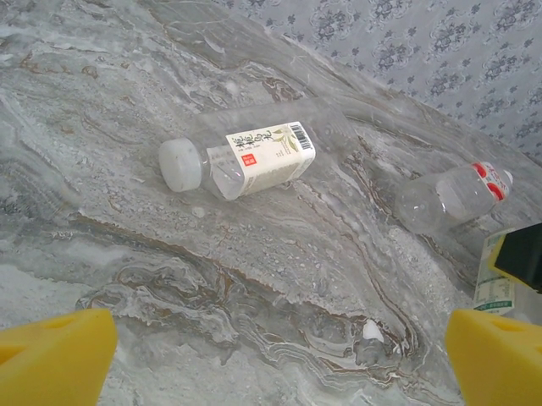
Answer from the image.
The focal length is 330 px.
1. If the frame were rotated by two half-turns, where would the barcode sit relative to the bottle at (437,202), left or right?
left
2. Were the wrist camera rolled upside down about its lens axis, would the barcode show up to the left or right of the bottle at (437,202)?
right
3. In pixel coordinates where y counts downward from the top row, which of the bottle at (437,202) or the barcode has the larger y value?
the bottle
